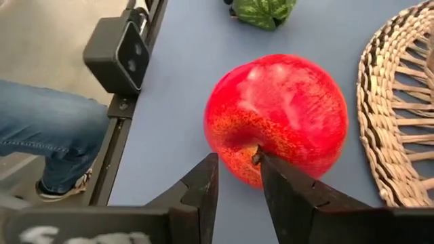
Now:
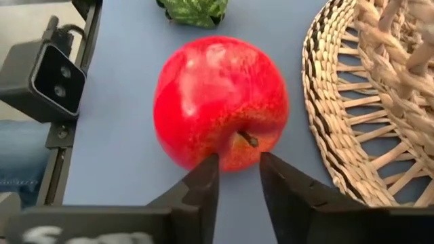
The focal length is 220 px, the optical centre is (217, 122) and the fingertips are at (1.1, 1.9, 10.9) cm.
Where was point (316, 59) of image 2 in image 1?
[372, 74]
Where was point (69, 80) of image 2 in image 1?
[139, 58]
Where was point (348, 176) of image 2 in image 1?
[396, 191]
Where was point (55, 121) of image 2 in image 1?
[119, 93]
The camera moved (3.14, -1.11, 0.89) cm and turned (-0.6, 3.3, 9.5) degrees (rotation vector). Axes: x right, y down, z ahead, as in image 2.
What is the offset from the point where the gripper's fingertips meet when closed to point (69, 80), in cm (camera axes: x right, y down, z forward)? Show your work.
In image 1: (139, 58)
Lens distortion: small
Corrected for the turn = (139, 58) rotated by (0.6, -3.3, -9.5) degrees = (114, 69)
Shift in x = 114 - 69 = 45 px
Pixels from centre = 114 - 217 = -103 px
Depth = (focal length · move right - pixels from centre · move ahead) / shift = (220 · 3.14 - (-103) · 0.89) / 45 = (690.8 - (-91.67)) / 45 = 782.47 / 45 = 17.4 cm
Right of the camera ≈ -11.9 cm
Down from the camera ≈ -3.4 cm
Offset = (right, down, depth) - fingertips = (-11.9, -3.4, 17.4) - (1.1, 1.9, 10.9) = (-13.0, -5.3, 6.5) cm
Between the fingers? no
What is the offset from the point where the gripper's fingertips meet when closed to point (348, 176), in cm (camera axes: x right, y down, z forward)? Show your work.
In image 1: (396, 191)
Lens distortion: small
Corrected for the turn = (396, 191) rotated by (0.6, -3.3, -9.5) degrees = (384, 157)
Shift in x = 384 - 348 = 36 px
Pixels from centre = 384 - 217 = 167 px
Depth = (focal length · move right - pixels from centre · move ahead) / shift = (220 · 3.14 - 167 · 0.89) / 36 = (690.8 - 148.63) / 36 = 542.17 / 36 = 15.1 cm
Right of the camera = (x - centre x) · depth / focal length = (348 - 217) · 15.1 / 220 = 9.0 cm
Down from the camera = (y - centre y) · depth / focal length = (176 - 122) · 15.1 / 220 = 3.7 cm
Offset = (right, down, depth) - fingertips = (9.0, 3.7, 15.1) - (1.1, 1.9, 10.9) = (7.9, 1.8, 4.2) cm
Between the fingers? no
